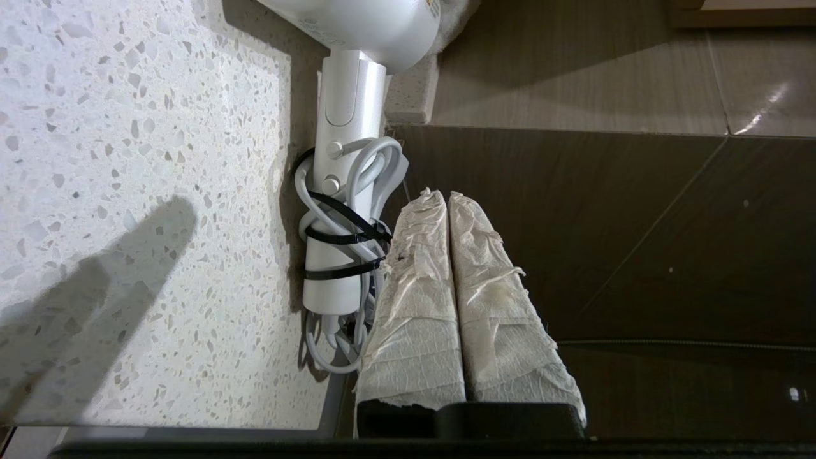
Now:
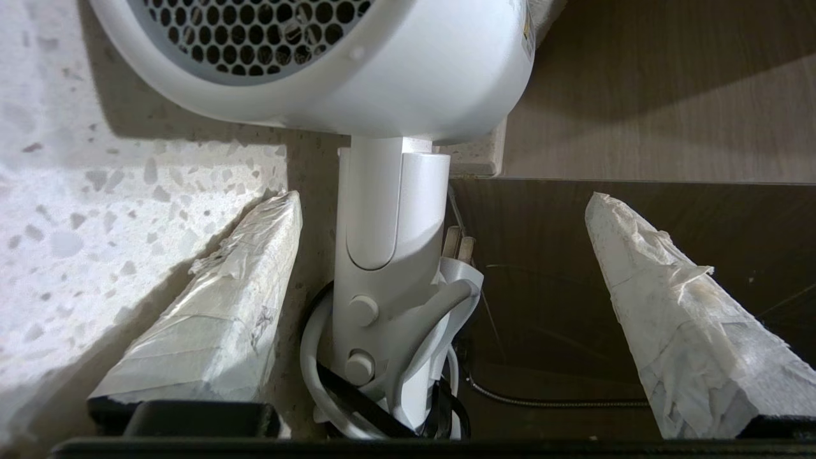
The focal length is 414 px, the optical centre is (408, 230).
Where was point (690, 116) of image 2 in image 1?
[563, 87]
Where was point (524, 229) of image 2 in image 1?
[450, 174]
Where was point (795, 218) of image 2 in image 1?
[629, 161]
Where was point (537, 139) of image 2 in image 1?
[458, 98]
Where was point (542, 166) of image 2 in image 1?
[461, 118]
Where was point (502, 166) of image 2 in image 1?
[431, 117]
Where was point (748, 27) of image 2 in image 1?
[605, 29]
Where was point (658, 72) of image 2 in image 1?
[545, 55]
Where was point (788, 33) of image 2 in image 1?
[628, 35]
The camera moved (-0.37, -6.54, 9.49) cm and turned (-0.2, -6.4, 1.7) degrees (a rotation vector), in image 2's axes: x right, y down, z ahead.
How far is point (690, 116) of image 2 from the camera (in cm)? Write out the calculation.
In image 1: (563, 87)
Lens distortion: small
Without the rotation = (563, 87) rotated by (0.2, 6.4, -1.7) degrees = (614, 73)
Shift in x = 614 - 690 = -76 px
Pixels from centre = 614 - 408 = 206 px
Depth = (focal length × move right - pixels from centre × move ahead) / shift = (414 × (-0.37) - 206 × 9.49) / (-76) = (-153.18 - 1954.94) / (-76) = -2108.12 / (-76) = 27.7 cm
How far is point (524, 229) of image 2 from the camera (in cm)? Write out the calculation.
In image 1: (450, 174)
Lens distortion: small
Without the rotation = (450, 174) rotated by (0.2, 6.4, -1.7) degrees = (496, 170)
Shift in y = 170 - 229 = -59 px
Pixels from centre = 170 - 230 = -60 px
Depth = (focal length × move down - pixels from centre × move ahead) / shift = (414 × (-6.54) - (-60) × 9.49) / (-59) = (-2707.56 - (-569.4)) / (-59) = -2138.16 / (-59) = 36.2 cm
